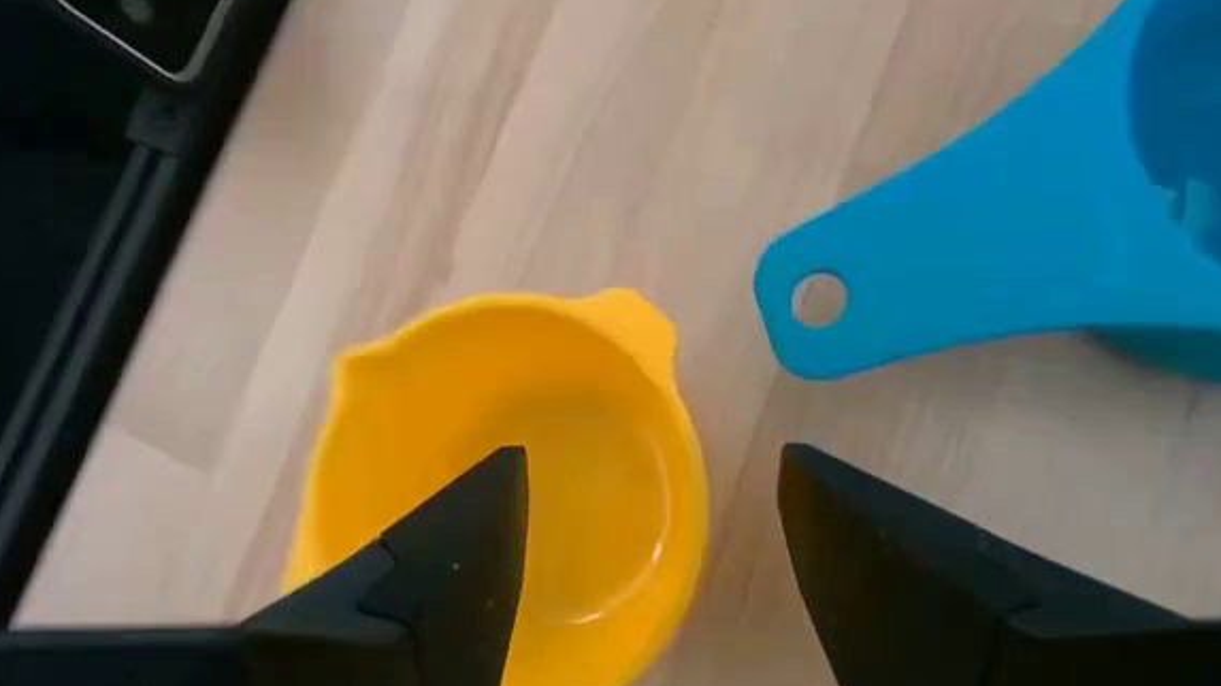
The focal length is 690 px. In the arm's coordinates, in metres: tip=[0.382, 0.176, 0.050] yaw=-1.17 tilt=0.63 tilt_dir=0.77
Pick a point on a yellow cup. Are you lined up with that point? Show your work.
Yellow cup: pixel (535, 371)
Going straight down, the gripper lands at: (703, 491)
Offset right in the picture ≈ -0.036 m
Offset up in the picture ≈ 0.027 m
Picture right, in the arm's axes = (cos(yaw), sin(yaw)) = (cos(-1.17), sin(-1.17)) = (0.390, -0.921)
Picture up, in the arm's axes = (-sin(yaw), cos(yaw)) = (0.921, 0.390)
Move = offset right * picture right + offset up * picture up = -0.036 * (0.390, -0.921) + 0.027 * (0.921, 0.390) = (0.011, 0.044) m
New position = tip + move = (0.382, 0.176) + (0.011, 0.044) = (0.393, 0.220) m
Distance to move = sqrt(0.011^2 + 0.044^2) = 0.045 m
Lined up (within 0.02 m)? 0.045 >= 0.02, so no
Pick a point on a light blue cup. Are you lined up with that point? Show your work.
Light blue cup: pixel (1089, 218)
Going straight down, the gripper lands at: (703, 491)
Offset right in the picture ≈ 0.067 m
Offset up in the picture ≈ 0.039 m
Picture right, in the arm's axes = (cos(yaw), sin(yaw)) = (cos(-1.17), sin(-1.17)) = (0.390, -0.921)
Picture up, in the arm's axes = (-sin(yaw), cos(yaw)) = (0.921, 0.390)
Move = offset right * picture right + offset up * picture up = 0.067 * (0.390, -0.921) + 0.039 * (0.921, 0.390) = (0.062, -0.046) m
New position = tip + move = (0.382, 0.176) + (0.062, -0.046) = (0.444, 0.130) m
Distance to move = sqrt(0.062^2 + (-0.046)^2) = 0.077 m
Lined up (within 0.02 m)? 0.077 >= 0.02, so no
